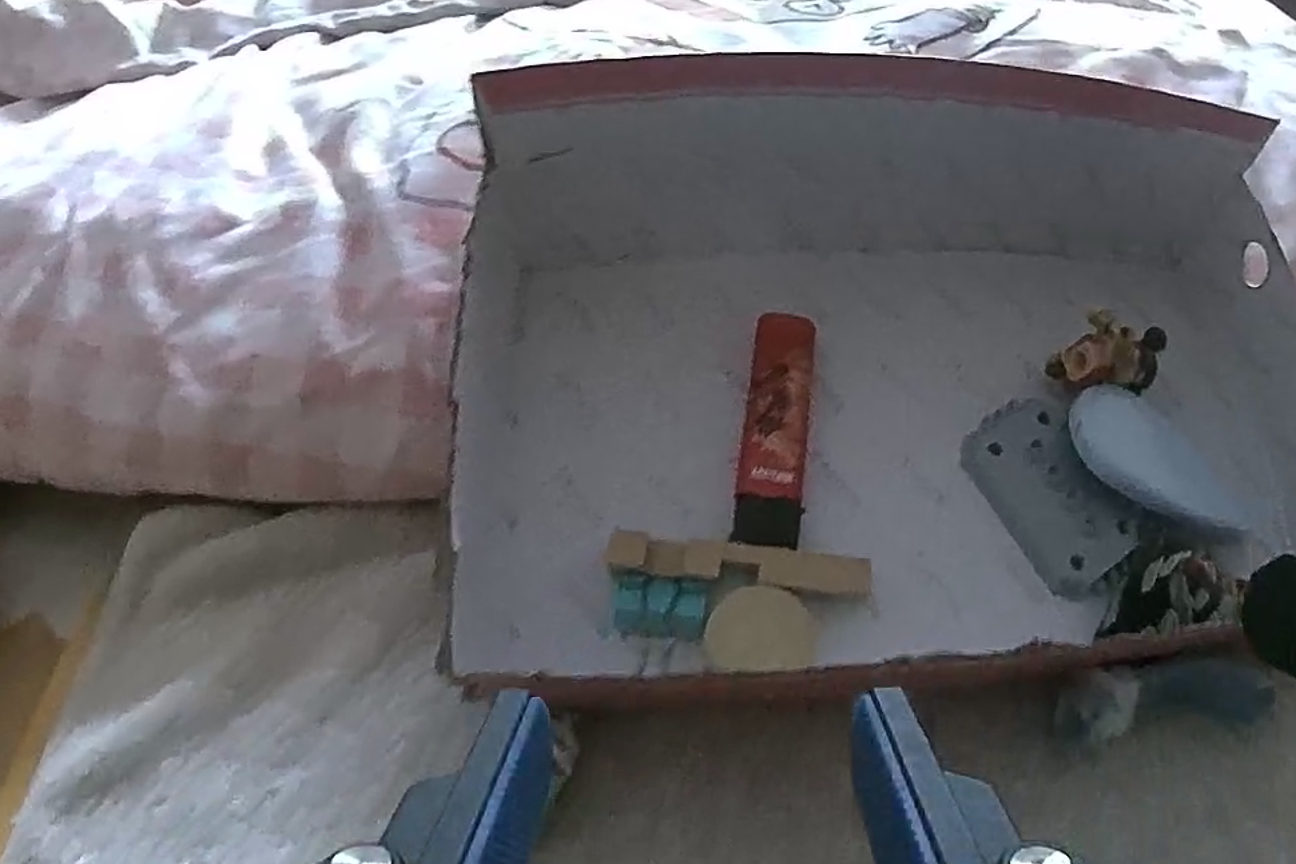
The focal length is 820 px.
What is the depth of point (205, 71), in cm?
37.9
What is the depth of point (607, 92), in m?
0.218
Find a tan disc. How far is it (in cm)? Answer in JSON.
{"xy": [763, 628], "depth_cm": 22.4}
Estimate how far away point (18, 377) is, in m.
0.245
